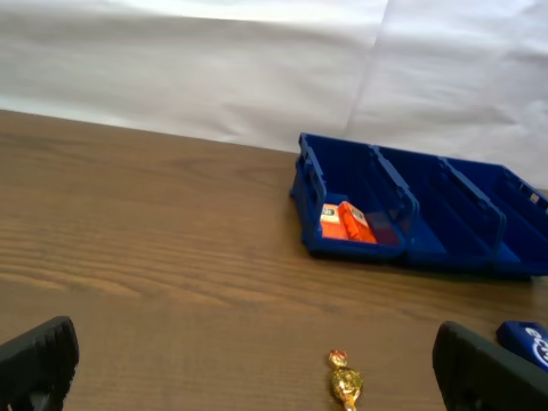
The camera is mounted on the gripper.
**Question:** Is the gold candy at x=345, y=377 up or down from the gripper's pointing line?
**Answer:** down

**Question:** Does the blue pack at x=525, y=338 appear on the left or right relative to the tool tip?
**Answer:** right

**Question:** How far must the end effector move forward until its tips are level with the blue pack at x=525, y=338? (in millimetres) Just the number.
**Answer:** 178

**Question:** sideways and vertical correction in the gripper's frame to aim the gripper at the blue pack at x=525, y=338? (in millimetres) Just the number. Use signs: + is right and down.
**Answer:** (230, 171)

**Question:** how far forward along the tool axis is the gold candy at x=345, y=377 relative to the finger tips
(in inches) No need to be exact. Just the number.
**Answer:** 5

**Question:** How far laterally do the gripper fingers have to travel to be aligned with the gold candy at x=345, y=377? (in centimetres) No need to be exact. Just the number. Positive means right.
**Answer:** 6

